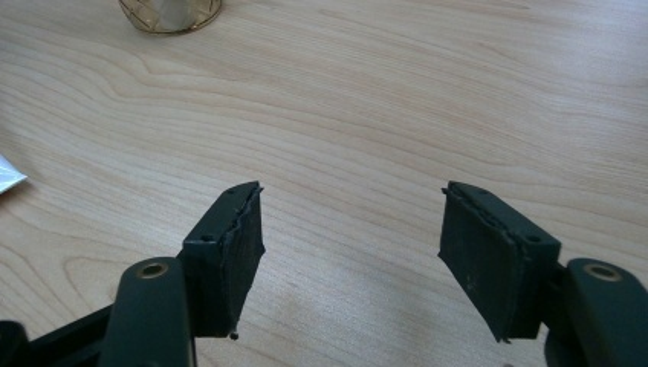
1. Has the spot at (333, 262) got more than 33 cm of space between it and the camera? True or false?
false
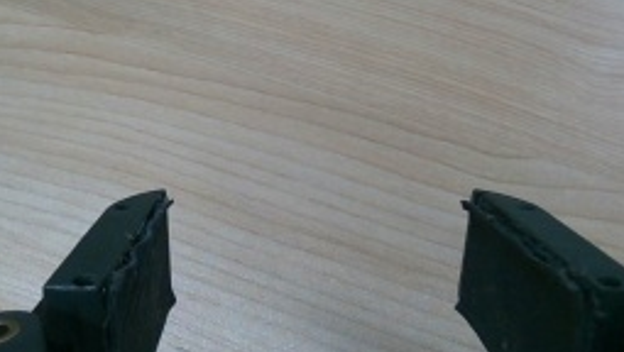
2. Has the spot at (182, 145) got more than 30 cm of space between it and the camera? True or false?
false
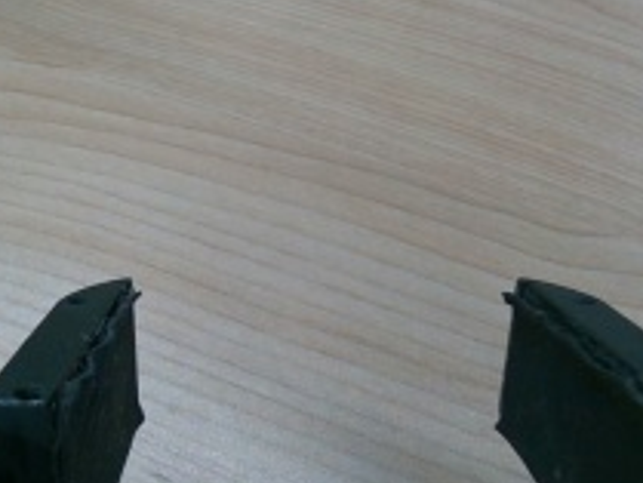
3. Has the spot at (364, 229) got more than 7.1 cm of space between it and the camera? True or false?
true
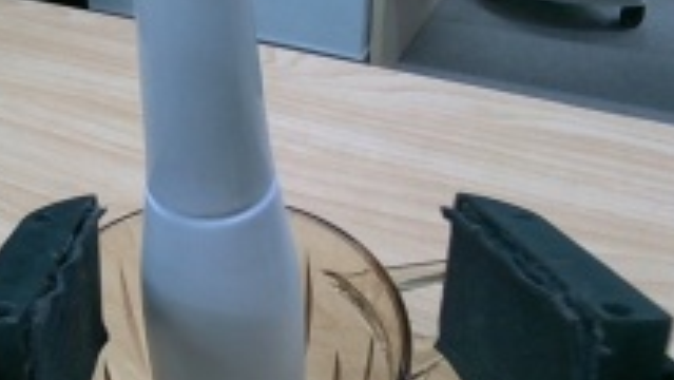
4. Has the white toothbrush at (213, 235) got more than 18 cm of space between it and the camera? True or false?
false
